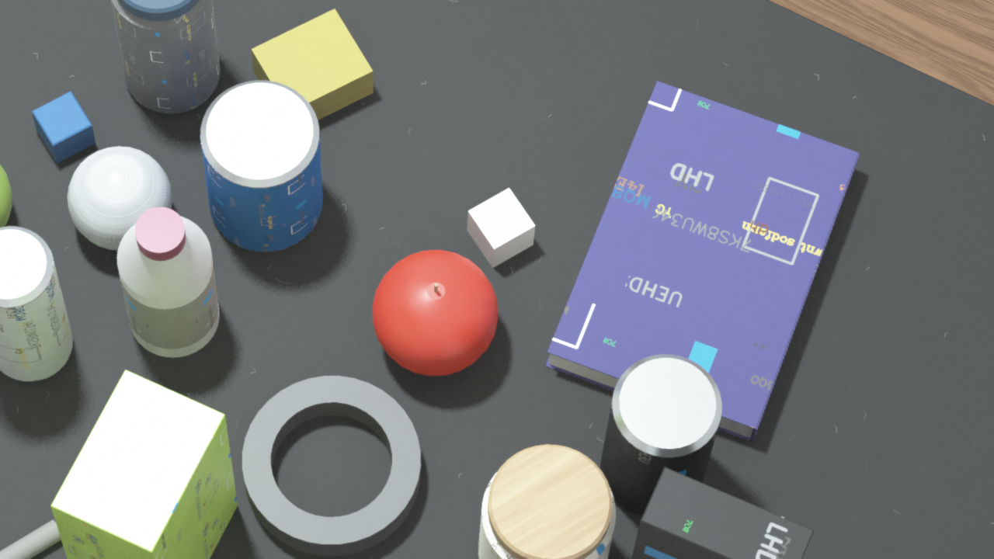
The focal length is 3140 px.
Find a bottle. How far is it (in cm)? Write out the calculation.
Location: (168, 283)
Edge pixels: (123, 290), (213, 273)
Apparent size = √((213 - 123)² + (290 - 273)²) = 92 px
Actual size ≈ 5.7 cm
Depth = focal length · actual size / apparent size = 3140 · 5.7 / 92 = 194.5 cm
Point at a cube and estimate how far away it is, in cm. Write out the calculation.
Location: (501, 227)
Edge pixels: (485, 201), (516, 254)
Apparent size = √((516 - 485)² + (254 - 201)²) = 61 px
Actual size ≈ 4.0 cm
Depth = focal length · actual size / apparent size = 3140 · 4.0 / 61 = 205.9 cm
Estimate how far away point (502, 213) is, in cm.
202.2
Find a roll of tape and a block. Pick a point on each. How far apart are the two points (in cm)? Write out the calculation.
Roll of tape: at (311, 406), depth ≈ 197.6 cm
Block: at (317, 64), depth ≈ 205.7 cm
Gap in the image plane ≈ 22.1 cm
Depth gap = 205.7 - 197.6 = 8.1 cm
Total distance = √(gap in the image plane² + depth gap²) = √(22.1² + 8.1²) = 23.5 cm
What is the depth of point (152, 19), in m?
1.95
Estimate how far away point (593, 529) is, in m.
1.87
